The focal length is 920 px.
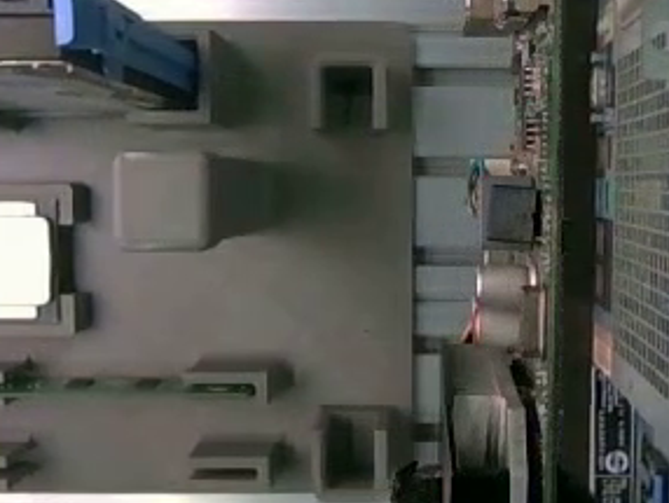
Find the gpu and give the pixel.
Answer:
[513, 221]

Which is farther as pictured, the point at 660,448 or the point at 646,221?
the point at 646,221

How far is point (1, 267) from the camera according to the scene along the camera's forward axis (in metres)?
0.407

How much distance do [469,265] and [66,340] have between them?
180mm

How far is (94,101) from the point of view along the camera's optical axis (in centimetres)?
35.0

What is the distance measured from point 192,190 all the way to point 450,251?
0.167m

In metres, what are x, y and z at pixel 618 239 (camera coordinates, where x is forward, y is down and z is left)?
(0.334, -0.004, -0.106)

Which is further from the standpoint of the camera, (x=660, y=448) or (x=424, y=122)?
(x=424, y=122)

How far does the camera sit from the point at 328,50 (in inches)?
15.81

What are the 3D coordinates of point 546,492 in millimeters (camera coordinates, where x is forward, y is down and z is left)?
(123, 33, -29)

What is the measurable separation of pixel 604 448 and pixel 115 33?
0.258 m

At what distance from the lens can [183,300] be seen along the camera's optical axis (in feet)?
1.366

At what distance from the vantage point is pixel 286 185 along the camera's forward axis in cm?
40.7

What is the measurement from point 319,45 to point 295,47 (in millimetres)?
10

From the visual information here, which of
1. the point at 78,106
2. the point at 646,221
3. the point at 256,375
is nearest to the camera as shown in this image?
the point at 646,221

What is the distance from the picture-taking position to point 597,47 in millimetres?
373

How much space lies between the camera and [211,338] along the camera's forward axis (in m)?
0.417

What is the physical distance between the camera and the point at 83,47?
259 millimetres
